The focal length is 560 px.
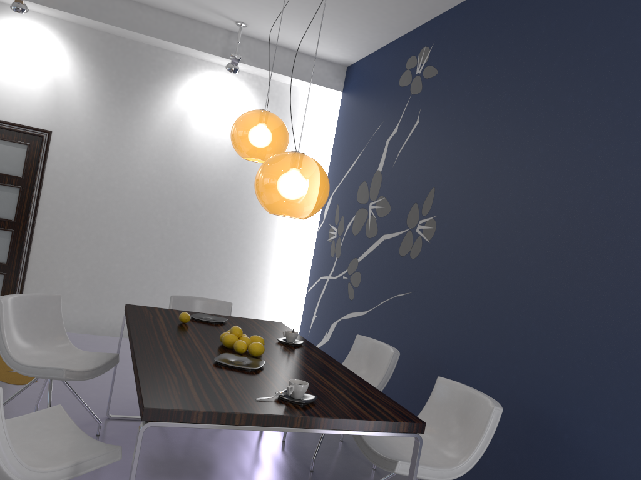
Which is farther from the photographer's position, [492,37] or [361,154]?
[361,154]

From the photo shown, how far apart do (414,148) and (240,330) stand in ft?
8.03

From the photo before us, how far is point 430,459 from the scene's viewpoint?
2768 mm

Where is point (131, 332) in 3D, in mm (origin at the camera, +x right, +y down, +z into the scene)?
(-1009, 492, 2958)

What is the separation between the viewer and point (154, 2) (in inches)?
220

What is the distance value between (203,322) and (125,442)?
861 millimetres

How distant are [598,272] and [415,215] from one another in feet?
6.13

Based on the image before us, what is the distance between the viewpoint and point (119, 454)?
7.05ft

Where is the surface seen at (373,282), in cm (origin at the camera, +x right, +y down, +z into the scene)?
(48, 38, 500)

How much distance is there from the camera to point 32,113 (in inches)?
222

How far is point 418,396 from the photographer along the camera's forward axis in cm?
405

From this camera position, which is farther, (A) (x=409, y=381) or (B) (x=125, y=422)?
(A) (x=409, y=381)

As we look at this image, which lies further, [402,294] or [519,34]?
[402,294]

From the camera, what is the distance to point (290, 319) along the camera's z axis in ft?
22.3

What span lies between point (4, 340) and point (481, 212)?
2999 mm

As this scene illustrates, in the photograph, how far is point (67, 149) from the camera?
5.78 m

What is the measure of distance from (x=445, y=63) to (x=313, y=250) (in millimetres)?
2783

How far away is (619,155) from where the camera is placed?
278 cm

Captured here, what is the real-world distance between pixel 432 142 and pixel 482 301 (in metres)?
1.49

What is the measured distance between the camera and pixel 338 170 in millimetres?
6207

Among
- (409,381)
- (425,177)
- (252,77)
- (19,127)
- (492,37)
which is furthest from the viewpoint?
(252,77)

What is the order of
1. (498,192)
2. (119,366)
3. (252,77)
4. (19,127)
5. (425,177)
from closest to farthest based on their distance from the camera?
(498,192), (425,177), (119,366), (19,127), (252,77)

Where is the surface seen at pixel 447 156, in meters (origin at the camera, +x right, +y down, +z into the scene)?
(0.96, -0.64, 4.22)
